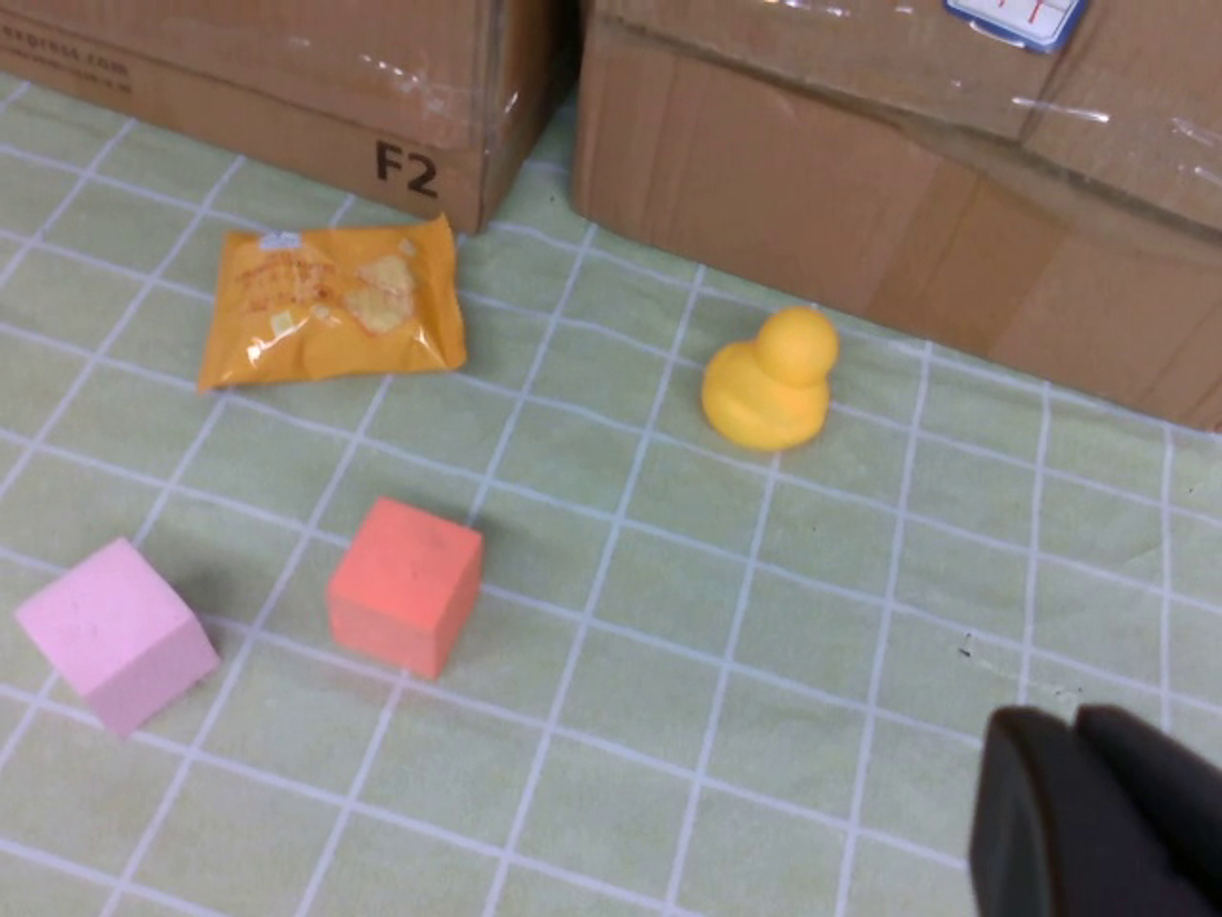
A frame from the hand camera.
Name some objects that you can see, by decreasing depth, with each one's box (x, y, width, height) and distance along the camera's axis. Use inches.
- brown cardboard box: [575, 17, 647, 413]; 16.5 in
- brown cardboard box: [0, 0, 577, 231]; 16.5 in
- yellow rubber duck: [703, 308, 135, 143]; 16.2 in
- orange snack packet: [197, 218, 269, 174]; 15.9 in
- brown cardboard box: [598, 0, 624, 229]; 13.7 in
- red cube: [327, 499, 156, 181]; 13.2 in
- pink cube: [17, 539, 203, 197]; 12.4 in

